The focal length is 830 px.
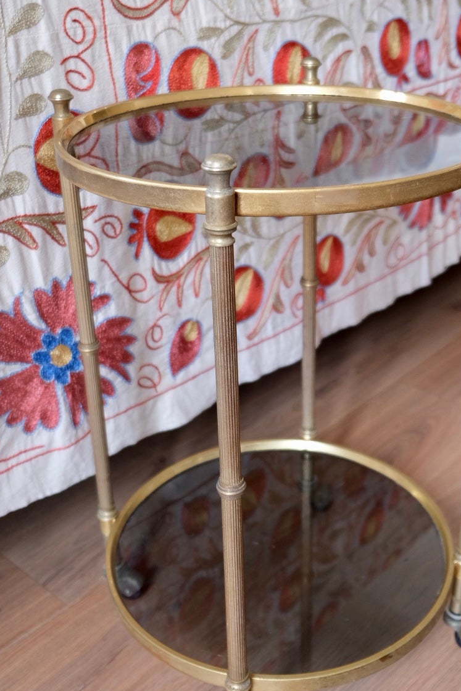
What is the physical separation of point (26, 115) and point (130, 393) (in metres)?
0.33

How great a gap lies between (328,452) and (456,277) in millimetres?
705

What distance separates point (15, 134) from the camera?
2.44ft

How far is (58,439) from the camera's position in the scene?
2.88 feet

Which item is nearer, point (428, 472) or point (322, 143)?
point (322, 143)

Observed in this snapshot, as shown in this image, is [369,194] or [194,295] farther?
[194,295]

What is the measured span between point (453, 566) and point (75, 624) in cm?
37

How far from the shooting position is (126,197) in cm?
53

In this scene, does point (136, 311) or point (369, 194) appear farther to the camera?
point (136, 311)

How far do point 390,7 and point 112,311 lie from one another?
57cm

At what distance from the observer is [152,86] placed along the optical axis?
2.75ft

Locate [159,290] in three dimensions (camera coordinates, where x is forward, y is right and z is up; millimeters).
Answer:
(913, -78, 61)

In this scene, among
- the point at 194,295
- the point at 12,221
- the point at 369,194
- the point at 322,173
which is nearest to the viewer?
the point at 369,194

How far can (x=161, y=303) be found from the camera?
920 mm

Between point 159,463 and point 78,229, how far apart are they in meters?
0.41

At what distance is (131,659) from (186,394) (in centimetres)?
31

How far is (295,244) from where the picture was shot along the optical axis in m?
1.05

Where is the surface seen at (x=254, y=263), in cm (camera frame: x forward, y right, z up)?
(100, 3, 10)

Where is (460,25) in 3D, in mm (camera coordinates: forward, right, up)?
(1201, 343, 478)

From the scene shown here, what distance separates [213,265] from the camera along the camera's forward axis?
51 centimetres

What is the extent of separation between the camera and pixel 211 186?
480mm

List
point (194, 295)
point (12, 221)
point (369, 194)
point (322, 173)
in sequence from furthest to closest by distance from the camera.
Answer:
point (194, 295), point (12, 221), point (322, 173), point (369, 194)

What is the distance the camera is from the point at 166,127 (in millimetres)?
704
